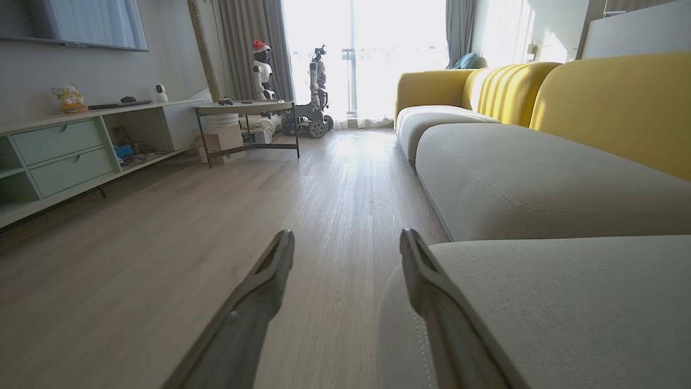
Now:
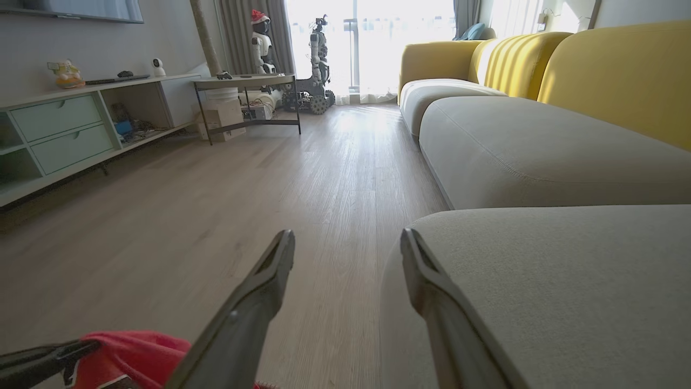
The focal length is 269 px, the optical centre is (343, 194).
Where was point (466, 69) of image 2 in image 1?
[459, 96]
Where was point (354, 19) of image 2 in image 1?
[352, 49]
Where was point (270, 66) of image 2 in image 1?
[270, 92]
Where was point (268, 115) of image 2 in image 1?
[267, 139]
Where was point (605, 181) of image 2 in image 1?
[599, 210]
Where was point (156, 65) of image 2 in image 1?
[159, 90]
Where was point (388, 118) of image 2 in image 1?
[385, 142]
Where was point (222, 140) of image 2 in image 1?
[221, 163]
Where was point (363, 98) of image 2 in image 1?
[360, 123]
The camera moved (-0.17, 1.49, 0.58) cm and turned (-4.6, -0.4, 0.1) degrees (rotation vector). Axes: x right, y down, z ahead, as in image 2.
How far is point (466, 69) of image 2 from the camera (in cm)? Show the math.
In image 1: (459, 96)
Lens distortion: small
With the camera's turn undone = (459, 96) rotated by (4.6, 0.4, -0.1) degrees = (465, 70)
Shift in x = 465 - 466 = -1 px, too small to triangulate
Depth ≈ 253.3 cm
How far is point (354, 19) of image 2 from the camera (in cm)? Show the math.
In image 1: (352, 49)
Lens distortion: small
With the camera's turn undone = (352, 49) rotated by (4.6, 0.4, -0.1) degrees = (354, 20)
Shift in y = 20 - 19 = 1 px, too small to triangulate
Depth ≈ 349.7 cm
